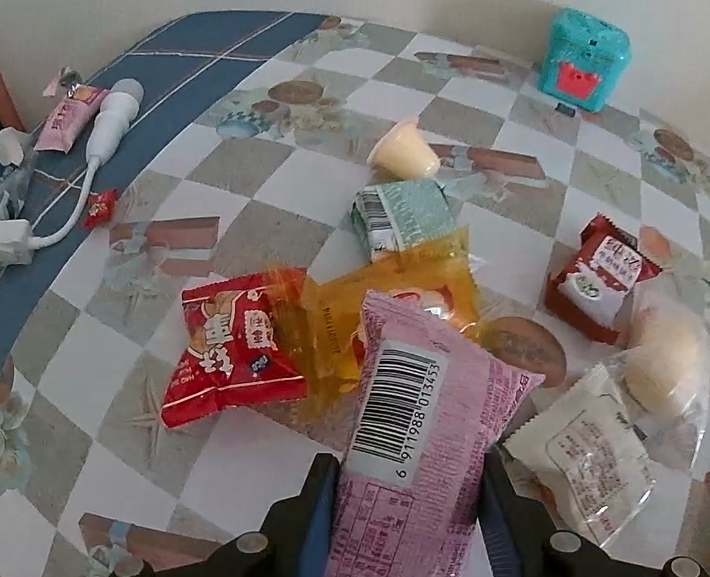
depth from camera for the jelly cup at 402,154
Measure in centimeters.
around 26.2 centimeters
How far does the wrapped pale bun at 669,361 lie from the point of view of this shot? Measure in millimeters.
around 170 millimeters
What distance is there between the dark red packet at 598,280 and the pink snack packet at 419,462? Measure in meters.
around 0.175 meters
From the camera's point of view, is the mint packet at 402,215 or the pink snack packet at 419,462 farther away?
the mint packet
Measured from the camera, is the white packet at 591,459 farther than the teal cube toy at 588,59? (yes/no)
no
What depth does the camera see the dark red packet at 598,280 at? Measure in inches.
around 8.3 inches
